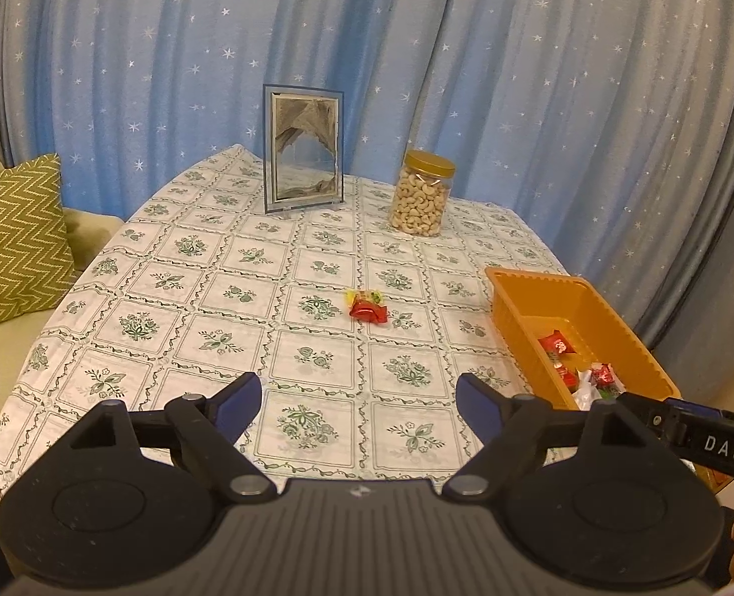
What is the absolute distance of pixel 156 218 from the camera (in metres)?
0.529

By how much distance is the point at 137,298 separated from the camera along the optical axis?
388 millimetres

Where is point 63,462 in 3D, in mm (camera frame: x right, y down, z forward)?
(-63, 35, 53)

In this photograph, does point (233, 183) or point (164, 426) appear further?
point (233, 183)

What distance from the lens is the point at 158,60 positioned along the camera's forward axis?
0.693 metres

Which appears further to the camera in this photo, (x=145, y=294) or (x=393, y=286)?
(x=393, y=286)

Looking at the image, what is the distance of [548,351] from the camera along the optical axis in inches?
16.71

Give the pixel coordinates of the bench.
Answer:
(19, 363)

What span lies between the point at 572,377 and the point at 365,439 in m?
0.261

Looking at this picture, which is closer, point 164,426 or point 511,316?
point 164,426

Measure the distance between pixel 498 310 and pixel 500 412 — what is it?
402 millimetres

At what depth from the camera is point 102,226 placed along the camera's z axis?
2.665 ft

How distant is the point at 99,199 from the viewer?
933mm

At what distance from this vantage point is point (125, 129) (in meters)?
0.777

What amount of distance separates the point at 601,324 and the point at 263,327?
0.479m

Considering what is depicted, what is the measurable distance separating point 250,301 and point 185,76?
0.713 metres

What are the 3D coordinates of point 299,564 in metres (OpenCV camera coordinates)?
(-0.009, 0.038, 0.043)

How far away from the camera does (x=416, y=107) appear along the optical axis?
818 mm
